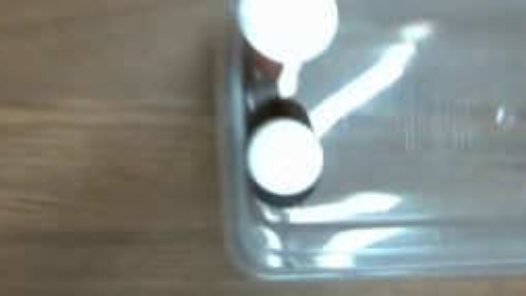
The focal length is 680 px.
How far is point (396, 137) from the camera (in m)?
0.383
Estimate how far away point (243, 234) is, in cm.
37.6
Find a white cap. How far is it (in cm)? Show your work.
Location: (286, 1)
Edges: (239, 14), (336, 14)
Apparent span = 336 - 239 = 97 px
Real span ≈ 3.5 cm
Distance from the camera = focal length · real span / apparent span = 680 · 3.5 / 97 = 24.5 cm
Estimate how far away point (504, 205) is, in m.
0.383
